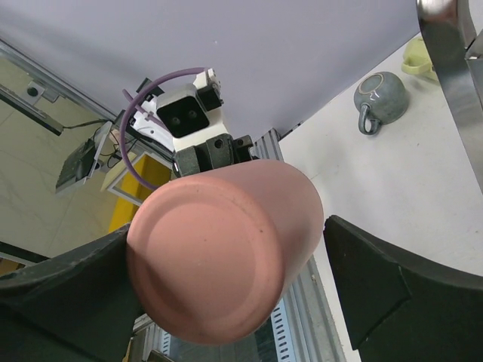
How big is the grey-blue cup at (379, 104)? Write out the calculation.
True span ≈ 10.3 cm
Endpoints: (363, 80), (391, 122)
Span in the image = √((391 - 363)² + (122 - 80)²) = 50 px
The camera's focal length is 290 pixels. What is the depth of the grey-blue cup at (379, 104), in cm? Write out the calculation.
Depth = focal length · true span / span in the image = 290 · 10.3 / 50 = 59.7 cm
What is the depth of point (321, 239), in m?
0.587
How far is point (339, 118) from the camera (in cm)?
73.6
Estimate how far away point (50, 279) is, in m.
0.067
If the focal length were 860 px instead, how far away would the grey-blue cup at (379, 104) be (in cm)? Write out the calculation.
Depth = focal length · true span / span in the image = 860 · 10.3 / 50 = 177.2 cm
